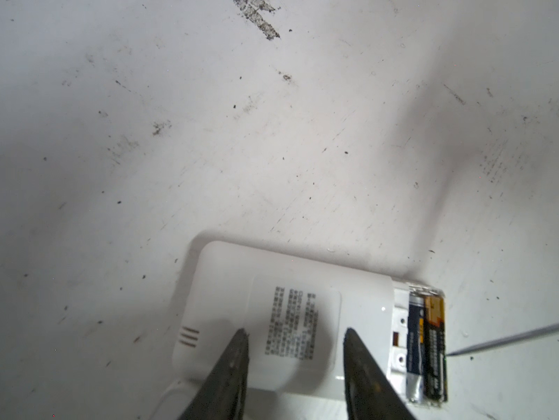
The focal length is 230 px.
Tell me how far it is between the spot at (488, 13) and the spot at (135, 354). In inches, please.
=> 13.8
Tell me how far it is between the spot at (218, 355) and the spot at (534, 405). In inches, please.
=> 6.7
Tell me how far it is between the spot at (120, 274) and the spot at (355, 68). In inches, please.
=> 7.3
Identify the one closer to the camera: the spot at (135, 354) or the spot at (488, 13).
=> spot at (135, 354)
The spot at (355, 68) farther than the spot at (218, 355) by, in inches?
=> 2.4
Estimate the distance from the camera to the spot at (534, 405). In inches, please.
=> 4.8
Does the spot at (283, 182) fall at a range of less than 8.1 in from the camera?
=> Yep.
Does the spot at (120, 274) sit beyond the 7 in mark from the camera?
=> Nope.
